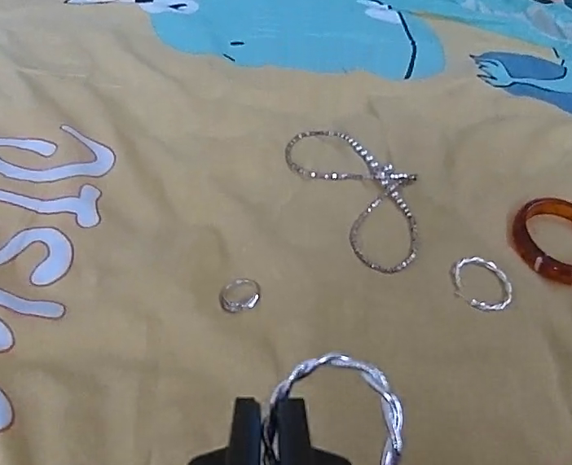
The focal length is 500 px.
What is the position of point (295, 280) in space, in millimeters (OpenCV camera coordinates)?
(5, 26, 271)

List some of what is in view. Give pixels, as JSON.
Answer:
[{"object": "twisted silver bangle", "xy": [384, 397]}]

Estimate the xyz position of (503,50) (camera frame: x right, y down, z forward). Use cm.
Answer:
(25.7, -22.0, 53.0)

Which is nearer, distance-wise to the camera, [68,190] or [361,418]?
[361,418]

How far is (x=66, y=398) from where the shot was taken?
205 mm

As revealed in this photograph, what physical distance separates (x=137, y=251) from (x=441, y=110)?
0.279m

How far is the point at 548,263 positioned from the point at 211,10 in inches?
17.53

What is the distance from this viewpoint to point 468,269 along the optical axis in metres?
0.290

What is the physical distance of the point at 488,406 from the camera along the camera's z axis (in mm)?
224

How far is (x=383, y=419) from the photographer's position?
0.698 feet

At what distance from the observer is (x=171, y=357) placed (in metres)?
0.229

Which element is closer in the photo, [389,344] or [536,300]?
[389,344]

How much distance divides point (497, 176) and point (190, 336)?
25.6cm

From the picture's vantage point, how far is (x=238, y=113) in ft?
1.242

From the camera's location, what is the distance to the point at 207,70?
0.425 meters

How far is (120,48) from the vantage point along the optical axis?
450 mm

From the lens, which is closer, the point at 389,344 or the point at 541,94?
the point at 389,344

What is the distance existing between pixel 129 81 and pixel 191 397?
29.3 centimetres
